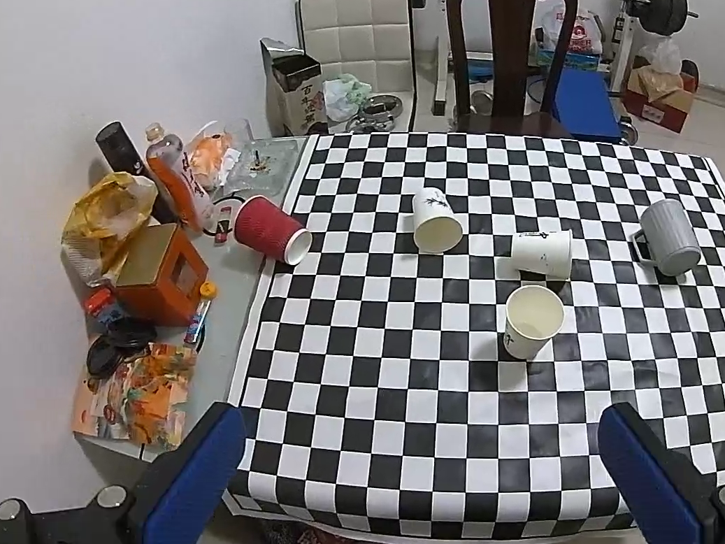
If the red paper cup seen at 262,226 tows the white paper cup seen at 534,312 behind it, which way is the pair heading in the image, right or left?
Left.

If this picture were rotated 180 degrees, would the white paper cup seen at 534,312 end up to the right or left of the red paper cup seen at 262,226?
Left.

